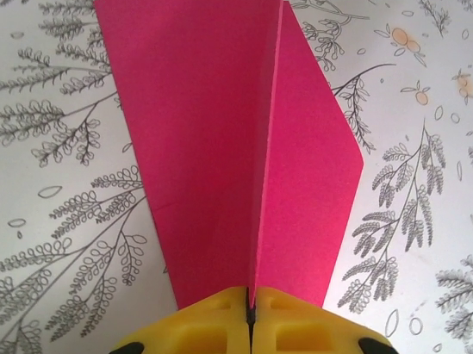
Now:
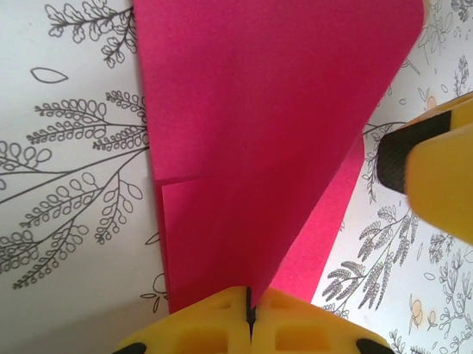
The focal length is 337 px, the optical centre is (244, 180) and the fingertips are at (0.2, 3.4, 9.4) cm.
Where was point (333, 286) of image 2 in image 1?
[364, 241]
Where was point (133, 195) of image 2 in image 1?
[139, 241]
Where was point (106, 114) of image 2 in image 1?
[96, 196]
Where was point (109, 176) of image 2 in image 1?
[116, 236]
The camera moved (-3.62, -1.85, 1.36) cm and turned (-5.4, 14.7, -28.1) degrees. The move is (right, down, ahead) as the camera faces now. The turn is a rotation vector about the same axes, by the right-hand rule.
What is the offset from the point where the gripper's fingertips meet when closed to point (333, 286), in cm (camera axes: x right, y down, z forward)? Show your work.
Match in image 1: (364, 241)
Lens distortion: small
With the camera's turn undone = (364, 241) rotated by (5.4, -14.7, 28.1) degrees = (243, 234)
Shift in x = 243 − 333 = -90 px
Pixels from centre = 243 − 244 = -1 px
Depth = (focal length × move right − pixels from centre × move ahead) ÷ shift = (337 × (-3.62) − (-1) × 1.36) ÷ (-90) = (-1219.94 − (-1.36)) ÷ (-90) = -1218.58 ÷ (-90) = 13.5 cm
Right of the camera = (x − centre x) × depth ÷ focal length = (333 − 244) × 13.5 ÷ 337 = 3.6 cm
Down from the camera = (y − centre y) × depth ÷ focal length = (286 − 180) × 13.5 ÷ 337 = 4.2 cm
From the fingertips = (right, down, depth) − fingertips = (3.6, 4.2, 13.5) − (0.2, 3.4, 9.4) = (3.4, 0.8, 4.1) cm
Would closing now pinch that exact spot? no
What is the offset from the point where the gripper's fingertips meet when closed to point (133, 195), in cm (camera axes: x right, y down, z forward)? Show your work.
Match in image 1: (139, 241)
Lens distortion: small
With the camera's turn undone = (139, 241) rotated by (5.4, -14.7, 28.1) degrees = (26, 129)
Shift in x = 26 − 133 = -107 px
Pixels from centre = 26 − 244 = -218 px
Depth = (focal length × move right − pixels from centre × move ahead) ÷ shift = (337 × (-3.62) − (-218) × 1.36) ÷ (-107) = (-1219.94 − (-296.48)) ÷ (-107) = -923.46 ÷ (-107) = 8.6 cm
Right of the camera = (x − centre x) × depth ÷ focal length = (133 − 244) × 8.6 ÷ 337 = -2.8 cm
Down from the camera = (y − centre y) × depth ÷ focal length = (195 − 180) × 8.6 ÷ 337 = 0.4 cm
From the fingertips = (right, down, depth) − fingertips = (-2.8, 0.4, 8.6) − (0.2, 3.4, 9.4) = (-3.0, -3.0, -0.8) cm
Would closing now pinch that exact spot? no
